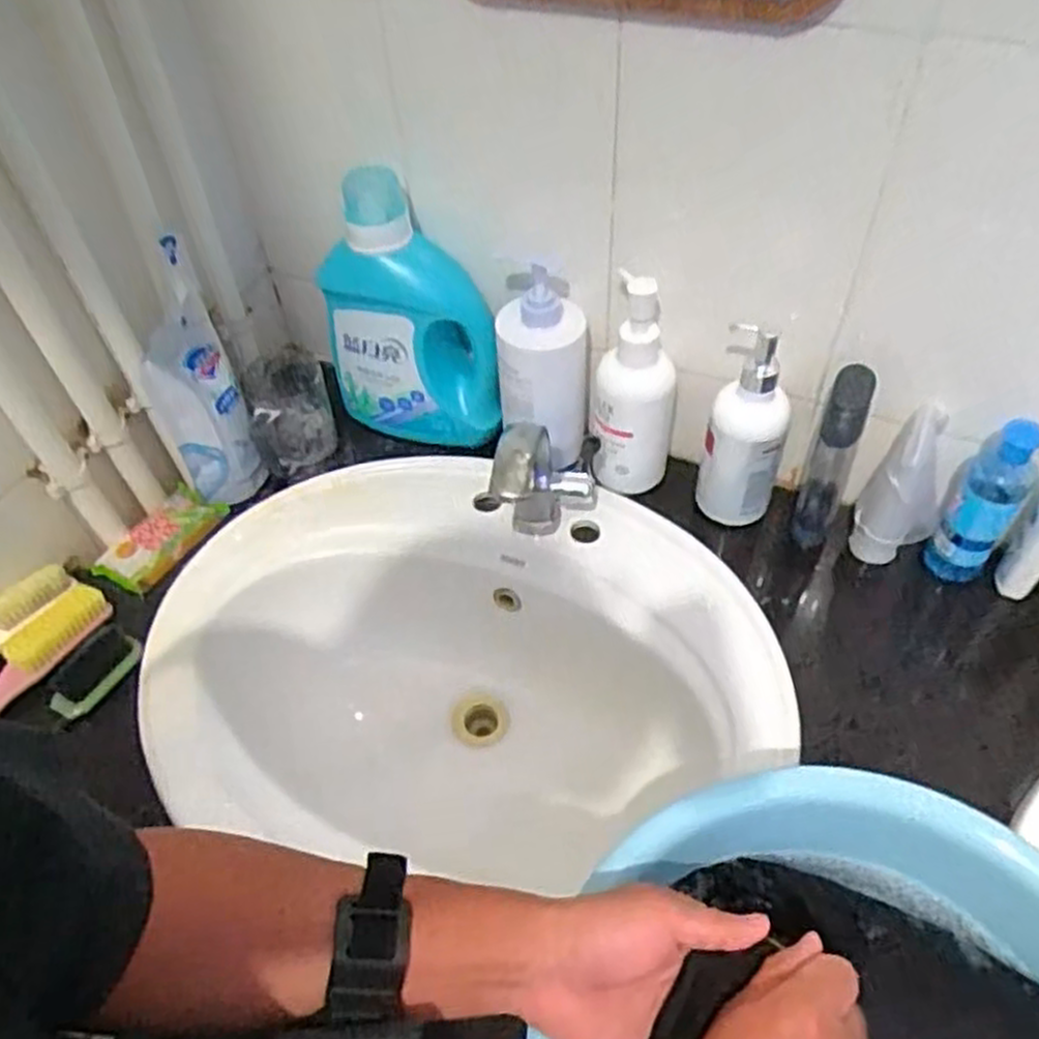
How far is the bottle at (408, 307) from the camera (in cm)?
80.8
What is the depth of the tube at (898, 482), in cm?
71.1
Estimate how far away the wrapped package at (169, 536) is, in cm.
80.2
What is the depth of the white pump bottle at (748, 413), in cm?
73.5
